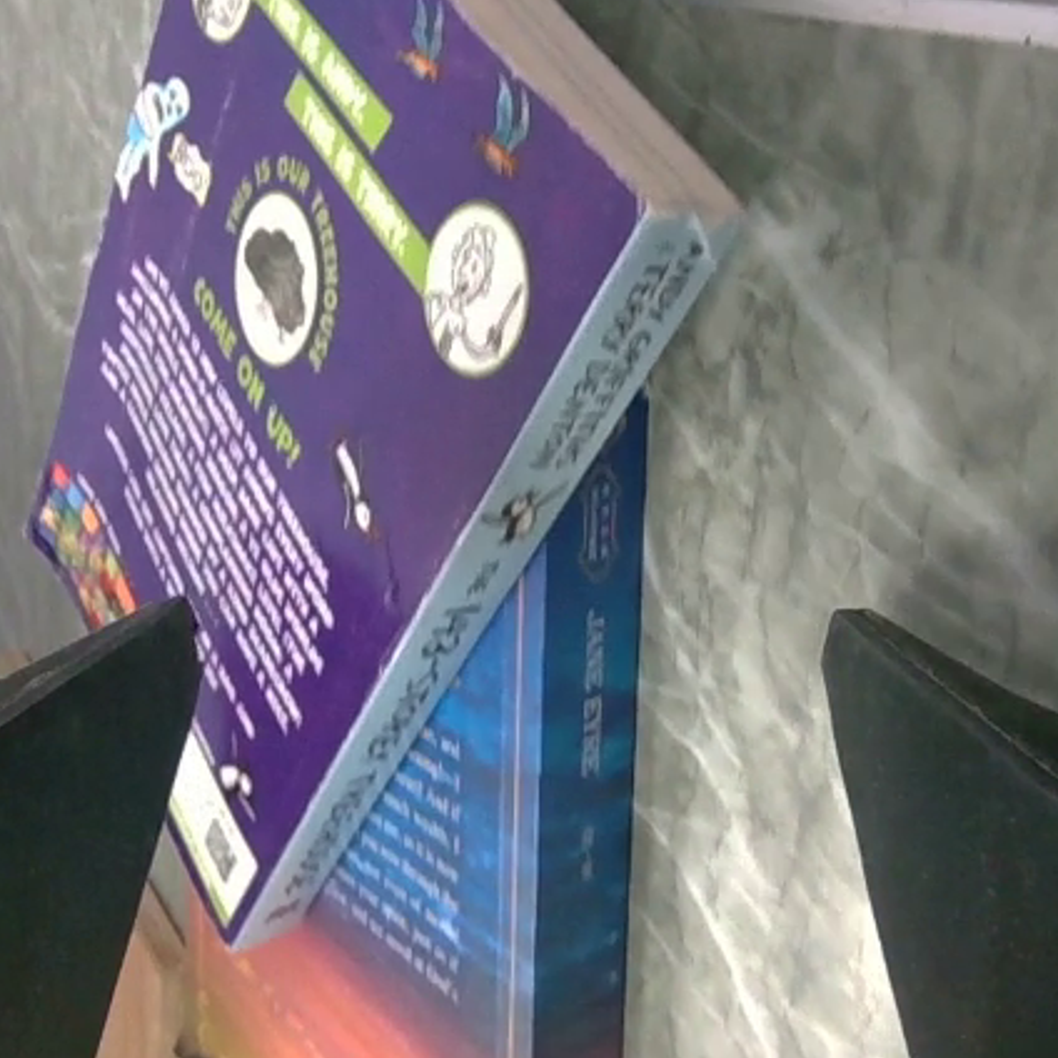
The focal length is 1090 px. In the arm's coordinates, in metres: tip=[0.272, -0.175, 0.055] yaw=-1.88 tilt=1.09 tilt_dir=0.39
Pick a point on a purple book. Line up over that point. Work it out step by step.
Purple book: at (422, 223)
Where the gripper would land: (736, 585)
Gap right in the image ~ -0.020 m
Gap up in the image ~ 0.057 m
Image right, in the arm's axes = (cos(yaw), sin(yaw)) = (cos(-1.88), sin(-1.88)) = (-0.304, -0.953)
Image up, in the arm's axes = (-sin(yaw), cos(yaw)) = (0.953, -0.304)
Move = gap right * image right + gap up * image up = -0.020 * (-0.304, -0.953) + 0.057 * (0.953, -0.304) = (0.060, 0.002) m
New position = tip + move = (0.272, -0.175) + (0.060, 0.002) = (0.332, -0.173) m
Length of the move = sqrt(0.060**2 + 0.002**2) = 0.060 m
Lined up already (within 0.02 m)? 0.060 >= 0.02, so no
